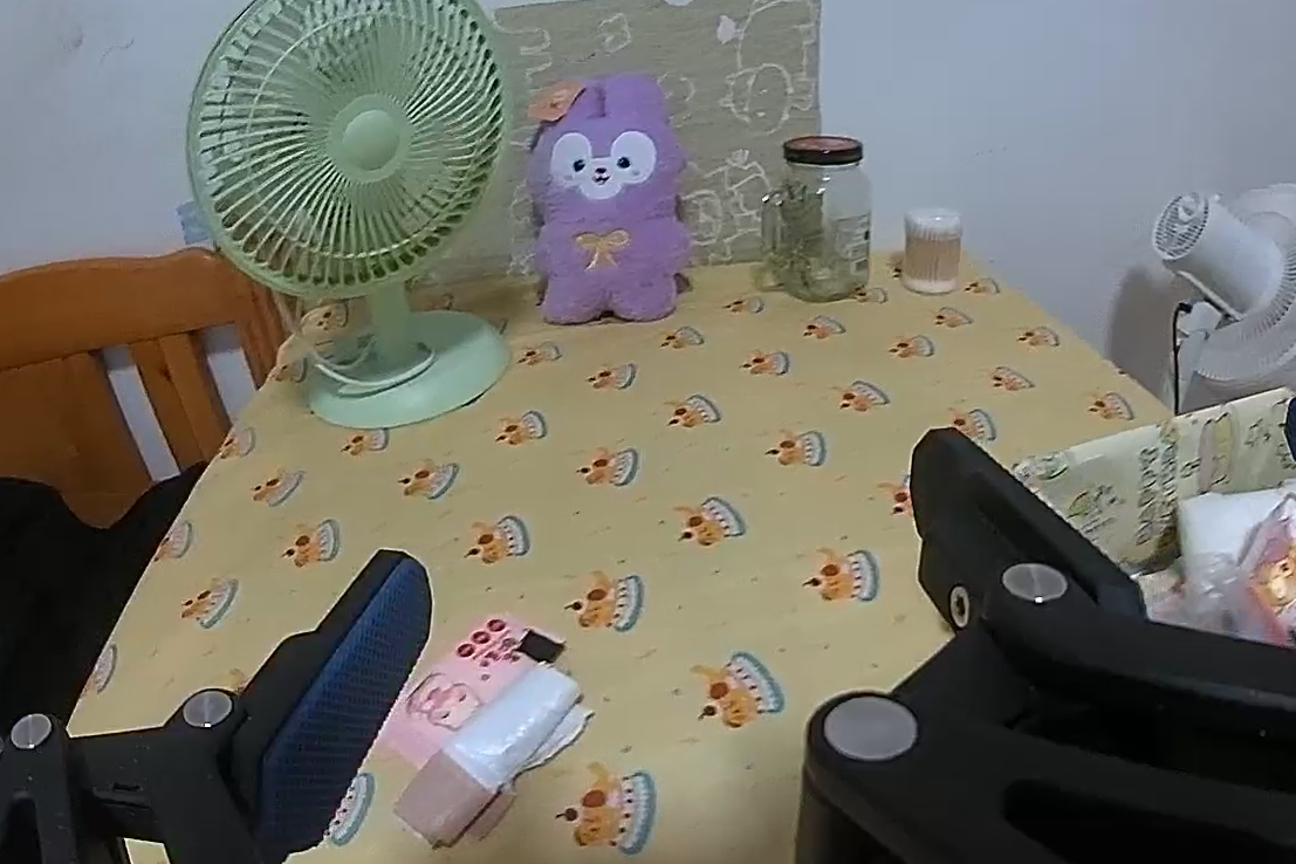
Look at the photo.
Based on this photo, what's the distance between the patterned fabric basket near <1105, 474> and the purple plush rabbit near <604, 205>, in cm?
My estimate is 45.6cm.

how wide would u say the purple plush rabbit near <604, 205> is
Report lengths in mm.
Maybe 123mm.

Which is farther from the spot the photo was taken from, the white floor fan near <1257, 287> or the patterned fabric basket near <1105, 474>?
It would be the white floor fan.

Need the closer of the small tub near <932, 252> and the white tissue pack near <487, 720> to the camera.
The white tissue pack sits closer.

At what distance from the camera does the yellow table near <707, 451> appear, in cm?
45.3cm from the camera.

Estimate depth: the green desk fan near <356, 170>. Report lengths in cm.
Estimated at 37.5cm.

